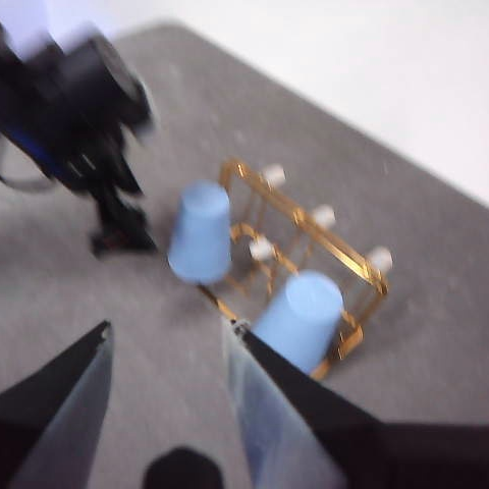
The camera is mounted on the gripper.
### Along the approach axis only, how far from the fingertips to the blue cup at column 200, row 250 in meters? Format: JSON
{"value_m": 0.386}

### What lateral offset do the fingertips have to make up to be aligned with the blue cup at column 200, row 250 in meters? Format: JSON Use signs: + is left.
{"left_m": -0.026}

